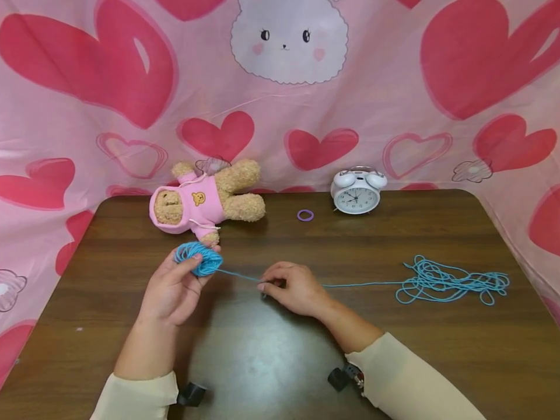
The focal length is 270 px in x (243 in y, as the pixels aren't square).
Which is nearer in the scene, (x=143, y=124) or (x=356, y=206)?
(x=143, y=124)

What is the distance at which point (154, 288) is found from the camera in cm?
39.8

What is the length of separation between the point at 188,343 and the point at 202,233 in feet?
0.806

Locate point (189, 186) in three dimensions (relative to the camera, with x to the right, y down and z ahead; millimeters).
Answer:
(-213, -63, 627)

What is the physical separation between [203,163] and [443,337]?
2.064 feet

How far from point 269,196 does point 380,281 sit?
0.370 meters

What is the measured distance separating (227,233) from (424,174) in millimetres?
515

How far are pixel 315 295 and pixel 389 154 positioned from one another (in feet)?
1.265

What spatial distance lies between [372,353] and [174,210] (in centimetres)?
47.4

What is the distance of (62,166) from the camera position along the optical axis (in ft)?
1.731

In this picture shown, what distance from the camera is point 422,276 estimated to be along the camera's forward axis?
574 millimetres

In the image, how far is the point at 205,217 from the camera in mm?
621

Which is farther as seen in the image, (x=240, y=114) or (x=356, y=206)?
(x=356, y=206)

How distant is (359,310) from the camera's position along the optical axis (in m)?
0.530

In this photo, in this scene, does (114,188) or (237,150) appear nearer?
(237,150)

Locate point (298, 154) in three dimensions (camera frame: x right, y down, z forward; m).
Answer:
(0.039, -0.132, 0.581)

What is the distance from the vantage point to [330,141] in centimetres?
55.9

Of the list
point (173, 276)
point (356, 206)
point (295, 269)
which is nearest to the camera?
point (173, 276)

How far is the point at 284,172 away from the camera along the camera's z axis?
63.9cm

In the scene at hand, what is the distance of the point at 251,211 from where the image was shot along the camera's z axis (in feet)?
1.856

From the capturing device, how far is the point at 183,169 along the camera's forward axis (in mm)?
630

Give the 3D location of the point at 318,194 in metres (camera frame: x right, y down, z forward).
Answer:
(0.105, -0.046, 0.742)

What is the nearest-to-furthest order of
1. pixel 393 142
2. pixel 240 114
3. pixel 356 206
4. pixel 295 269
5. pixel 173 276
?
1. pixel 173 276
2. pixel 295 269
3. pixel 240 114
4. pixel 393 142
5. pixel 356 206
